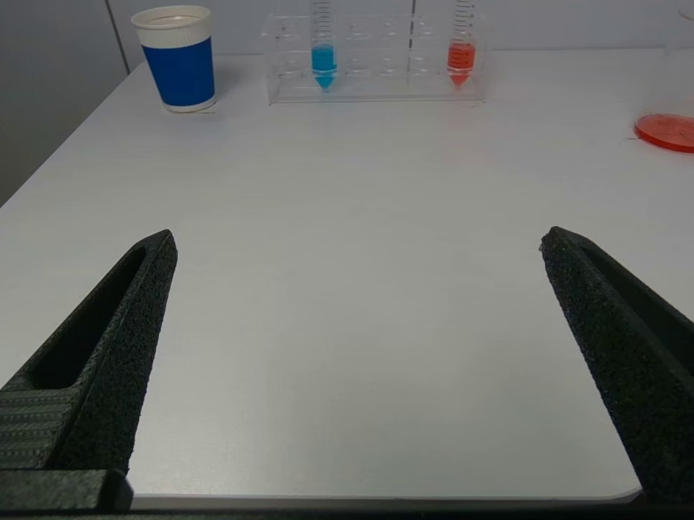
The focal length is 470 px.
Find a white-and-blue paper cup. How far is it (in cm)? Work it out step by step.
Location: (173, 27)
Edges: (148, 61), (212, 57)
Size in pixels = √((212 − 148)² + (61 − 57)²) = 64 px
Physical size ≈ 6.4 cm
Distance from the camera = focal length × physical size / size in pixels = 470 × 6.4 / 64 = 47.0 cm
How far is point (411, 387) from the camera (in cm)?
24.2
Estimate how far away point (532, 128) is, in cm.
46.0
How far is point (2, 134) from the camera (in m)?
0.798
